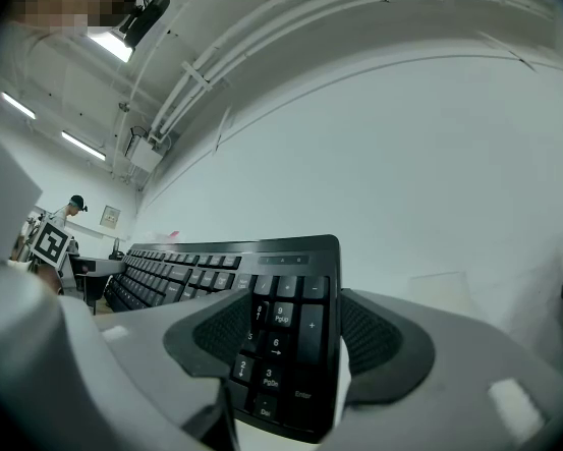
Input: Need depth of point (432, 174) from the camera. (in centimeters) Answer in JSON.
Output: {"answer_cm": 32.0}
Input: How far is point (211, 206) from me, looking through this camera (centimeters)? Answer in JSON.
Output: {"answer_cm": 93.5}
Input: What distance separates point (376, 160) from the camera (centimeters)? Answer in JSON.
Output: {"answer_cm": 43.3}
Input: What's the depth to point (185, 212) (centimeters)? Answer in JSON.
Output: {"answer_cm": 117.2}
